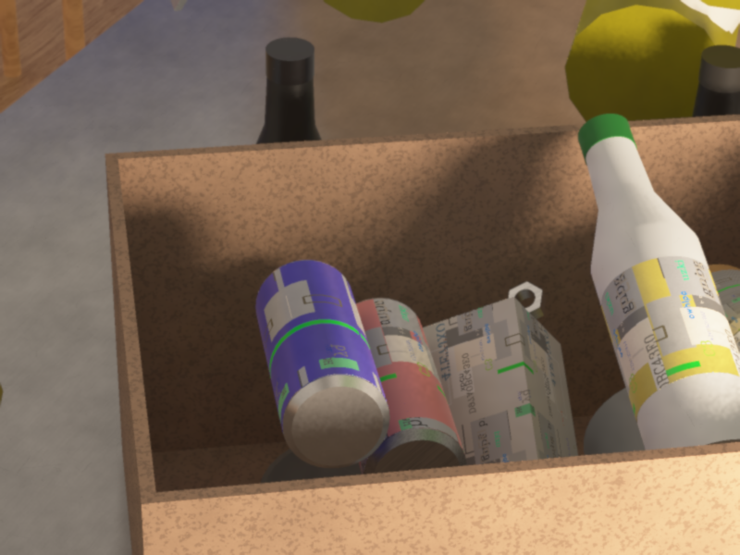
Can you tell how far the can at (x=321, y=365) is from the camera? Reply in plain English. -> The depth is 0.978 metres.
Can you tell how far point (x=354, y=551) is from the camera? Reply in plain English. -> The depth is 0.933 metres.
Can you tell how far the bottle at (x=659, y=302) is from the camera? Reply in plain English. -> The depth is 1.023 metres.
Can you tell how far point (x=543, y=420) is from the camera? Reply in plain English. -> The depth is 1.098 metres.
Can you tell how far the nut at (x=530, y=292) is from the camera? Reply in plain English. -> The depth is 1.152 metres.
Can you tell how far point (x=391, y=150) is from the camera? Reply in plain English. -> The depth is 1.158 metres.
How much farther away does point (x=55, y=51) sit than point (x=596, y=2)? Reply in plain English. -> I'd say 1.973 metres.
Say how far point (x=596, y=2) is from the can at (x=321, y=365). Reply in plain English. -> They're about 0.439 metres apart.
